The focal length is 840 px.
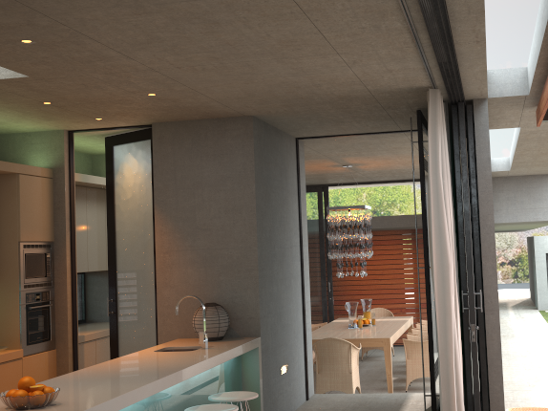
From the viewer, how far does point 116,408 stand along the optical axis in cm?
486

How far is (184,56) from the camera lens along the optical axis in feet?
17.8

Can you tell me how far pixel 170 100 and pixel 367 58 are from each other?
2.01 metres

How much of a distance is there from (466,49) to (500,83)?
2018mm

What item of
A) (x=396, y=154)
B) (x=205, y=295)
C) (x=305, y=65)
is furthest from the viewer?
(x=396, y=154)

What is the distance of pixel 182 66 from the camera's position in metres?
5.72

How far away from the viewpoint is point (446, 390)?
659 centimetres

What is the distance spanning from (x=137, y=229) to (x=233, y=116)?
160 centimetres

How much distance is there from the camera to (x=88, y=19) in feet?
14.8

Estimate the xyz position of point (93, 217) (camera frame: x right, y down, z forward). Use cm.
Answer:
(-204, 13, 967)

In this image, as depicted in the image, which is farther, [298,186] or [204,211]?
[298,186]

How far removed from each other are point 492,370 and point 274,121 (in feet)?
10.3

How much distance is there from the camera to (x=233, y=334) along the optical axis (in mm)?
7859

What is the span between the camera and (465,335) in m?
7.29

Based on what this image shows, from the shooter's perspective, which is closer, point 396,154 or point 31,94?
point 31,94

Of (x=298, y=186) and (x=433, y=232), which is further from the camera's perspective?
(x=298, y=186)

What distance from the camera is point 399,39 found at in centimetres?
514

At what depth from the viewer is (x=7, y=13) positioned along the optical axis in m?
4.37

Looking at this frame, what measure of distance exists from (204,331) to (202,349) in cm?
15

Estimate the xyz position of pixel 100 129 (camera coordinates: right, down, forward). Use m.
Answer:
(-1.70, -0.75, 8.38)

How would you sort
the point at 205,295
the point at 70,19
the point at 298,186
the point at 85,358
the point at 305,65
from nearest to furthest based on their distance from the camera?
the point at 70,19 < the point at 305,65 < the point at 205,295 < the point at 85,358 < the point at 298,186

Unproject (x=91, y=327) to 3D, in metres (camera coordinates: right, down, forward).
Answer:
(-2.07, 1.38, 9.76)

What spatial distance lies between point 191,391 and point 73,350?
7.48 feet
